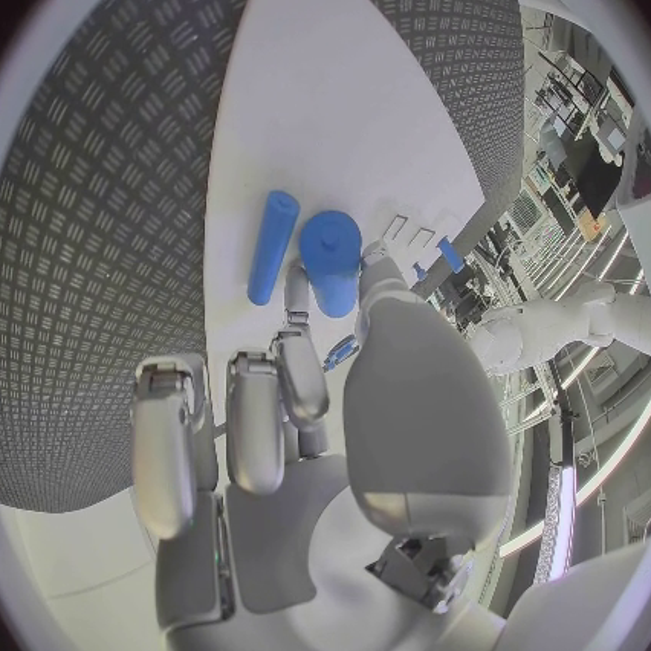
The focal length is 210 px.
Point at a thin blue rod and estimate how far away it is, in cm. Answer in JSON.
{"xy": [272, 245], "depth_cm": 8.5}
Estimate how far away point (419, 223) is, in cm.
15.0
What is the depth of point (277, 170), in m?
0.075
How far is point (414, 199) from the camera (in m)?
0.148
